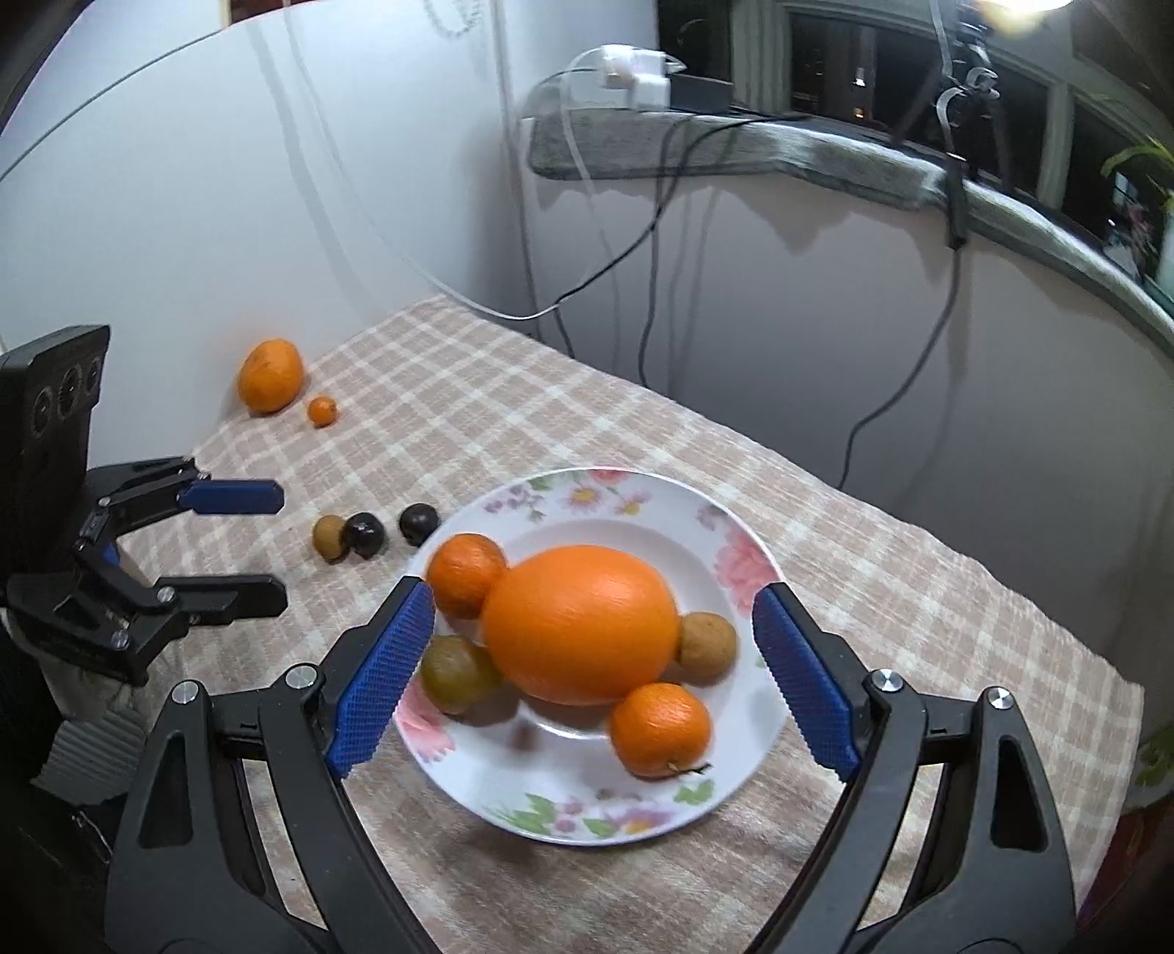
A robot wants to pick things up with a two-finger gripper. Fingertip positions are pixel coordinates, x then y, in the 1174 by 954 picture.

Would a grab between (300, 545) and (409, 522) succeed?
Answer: No

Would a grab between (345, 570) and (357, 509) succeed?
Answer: Yes

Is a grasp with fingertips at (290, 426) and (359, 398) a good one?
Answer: Yes

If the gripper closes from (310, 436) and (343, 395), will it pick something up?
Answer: Yes

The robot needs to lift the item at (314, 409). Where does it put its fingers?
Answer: [[303, 419], [343, 412]]

